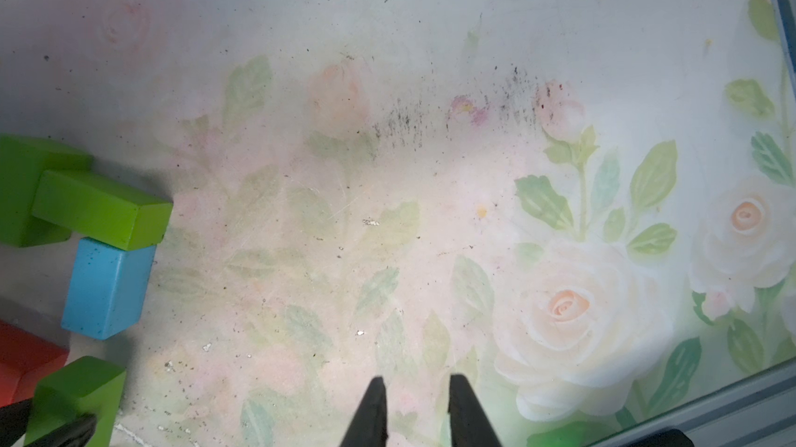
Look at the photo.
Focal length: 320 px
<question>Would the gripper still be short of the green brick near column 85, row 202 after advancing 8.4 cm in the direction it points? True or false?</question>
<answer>True.</answer>
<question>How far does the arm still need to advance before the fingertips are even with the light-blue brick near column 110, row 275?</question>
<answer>9.9 cm.</answer>
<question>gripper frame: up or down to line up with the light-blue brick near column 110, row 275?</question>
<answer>Down.</answer>
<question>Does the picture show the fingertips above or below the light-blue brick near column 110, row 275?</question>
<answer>Below.</answer>
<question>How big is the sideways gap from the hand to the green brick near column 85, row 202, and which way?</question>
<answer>20.6 cm left.</answer>
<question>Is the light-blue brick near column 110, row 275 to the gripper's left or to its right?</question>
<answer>Left.</answer>
